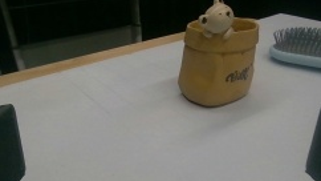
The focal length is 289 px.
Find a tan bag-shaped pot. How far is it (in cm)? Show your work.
Position in the image: (218, 63)
Endpoints: (211, 107), (226, 4)
Size in the image = sqrt((226 - 211)**2 + (107 - 4)**2) = 104 px
Actual size ~ 10.1 cm
Depth = focal length * actual size / size in the image = 289 * 10.1 / 104 = 28.1 cm
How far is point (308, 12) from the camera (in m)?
1.317
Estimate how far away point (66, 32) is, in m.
1.670
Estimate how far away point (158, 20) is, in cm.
227.7
